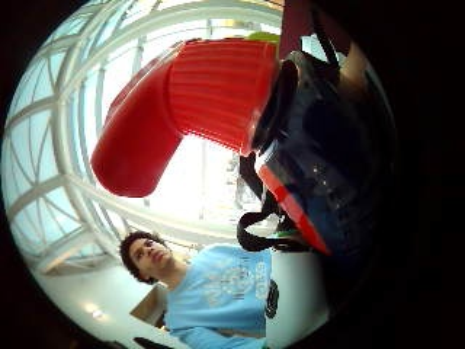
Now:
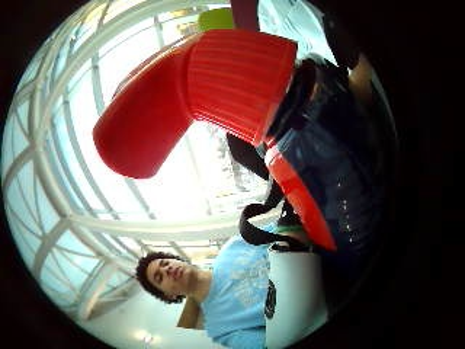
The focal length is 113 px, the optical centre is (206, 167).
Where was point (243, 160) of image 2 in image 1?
[248, 179]
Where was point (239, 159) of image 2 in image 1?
[245, 177]
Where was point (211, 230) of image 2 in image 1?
[197, 234]
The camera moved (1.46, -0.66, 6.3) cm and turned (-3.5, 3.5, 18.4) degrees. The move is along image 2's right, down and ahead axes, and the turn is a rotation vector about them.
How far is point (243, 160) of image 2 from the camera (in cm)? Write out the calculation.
Match in image 1: (248, 179)
Lens distortion: small
Corrected for the turn = (248, 179) rotated by (3.5, -3.5, -18.4) degrees = (241, 160)
Parallax in x = 241 - 243 = -2 px, too small to triangulate
Depth ≈ 72.9 cm
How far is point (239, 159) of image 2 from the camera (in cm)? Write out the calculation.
Match in image 1: (245, 177)
Lens distortion: small
Corrected for the turn = (245, 177) rotated by (3.5, -3.5, -18.4) degrees = (238, 159)
Parallax in x = 238 - 239 = -1 px, too small to triangulate
Depth ≈ 74.4 cm
